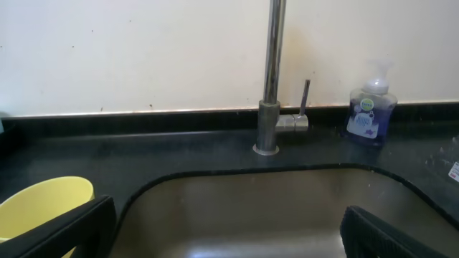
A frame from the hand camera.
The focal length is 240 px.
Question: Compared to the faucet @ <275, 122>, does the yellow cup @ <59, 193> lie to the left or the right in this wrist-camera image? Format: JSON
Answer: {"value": "left"}

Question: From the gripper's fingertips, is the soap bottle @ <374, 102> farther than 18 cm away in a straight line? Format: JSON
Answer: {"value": true}

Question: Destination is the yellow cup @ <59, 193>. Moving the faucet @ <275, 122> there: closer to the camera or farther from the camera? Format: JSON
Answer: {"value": "closer"}

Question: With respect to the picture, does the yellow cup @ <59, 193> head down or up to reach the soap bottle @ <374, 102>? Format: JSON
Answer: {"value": "up"}

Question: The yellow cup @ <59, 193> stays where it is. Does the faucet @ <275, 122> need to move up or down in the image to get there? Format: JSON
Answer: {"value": "down"}

